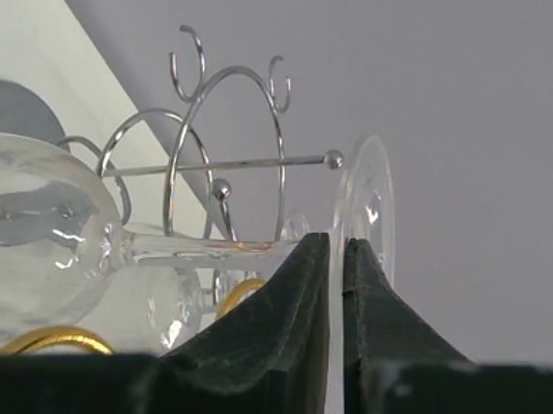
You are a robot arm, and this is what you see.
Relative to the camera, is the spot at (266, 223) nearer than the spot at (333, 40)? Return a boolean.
false
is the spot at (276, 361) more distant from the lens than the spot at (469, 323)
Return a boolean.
false
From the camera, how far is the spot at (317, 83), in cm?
~65.0 centimeters
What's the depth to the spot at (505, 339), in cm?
~101.4 centimeters
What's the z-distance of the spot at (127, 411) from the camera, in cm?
~3.5 centimeters
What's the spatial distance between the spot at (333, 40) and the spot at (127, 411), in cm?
~59.6 centimeters
